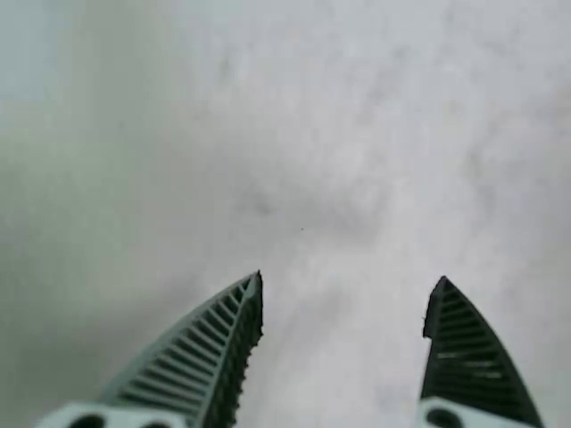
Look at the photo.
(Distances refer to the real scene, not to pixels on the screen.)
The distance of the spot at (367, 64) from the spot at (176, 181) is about 7.6 centimetres.
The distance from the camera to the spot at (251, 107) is 13.8 centimetres.
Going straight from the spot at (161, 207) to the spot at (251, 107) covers 4.7 centimetres.
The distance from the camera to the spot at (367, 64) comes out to 13.4 centimetres.
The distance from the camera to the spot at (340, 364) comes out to 14.4 centimetres.
